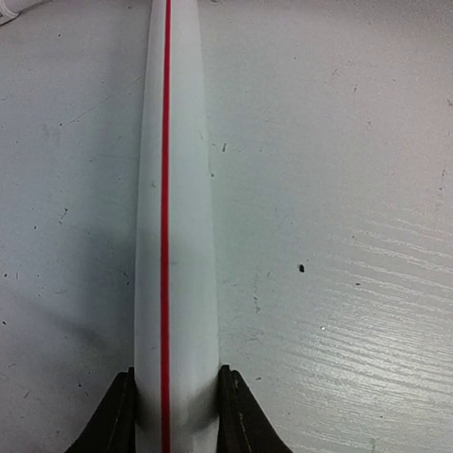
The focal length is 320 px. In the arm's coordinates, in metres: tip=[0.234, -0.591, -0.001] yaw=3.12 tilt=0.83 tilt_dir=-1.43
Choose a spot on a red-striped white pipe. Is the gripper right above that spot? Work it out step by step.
Red-striped white pipe: pixel (175, 306)
Going straight down, the gripper lands at: (183, 383)
Error right in the picture ≈ -0.003 m
Error up in the picture ≈ 0.025 m
Picture right, in the arm's axes = (cos(yaw), sin(yaw)) = (cos(3.12), sin(3.12)) = (-1.000, 0.022)
Picture up, in the arm's axes = (-sin(yaw), cos(yaw)) = (-0.022, -1.000)
Move = error right · picture right + error up · picture up = -0.003 · (-1.000, 0.022) + 0.025 · (-0.022, -1.000) = (0.002, -0.025) m
Goal = tip + move = (0.234, -0.591) + (0.002, -0.025) = (0.236, -0.616) m
Length of the move = √(0.002² + (-0.025)²) = 0.025 m
Lined up (within 0.02 m)? 0.025 ≥ 0.02, so no
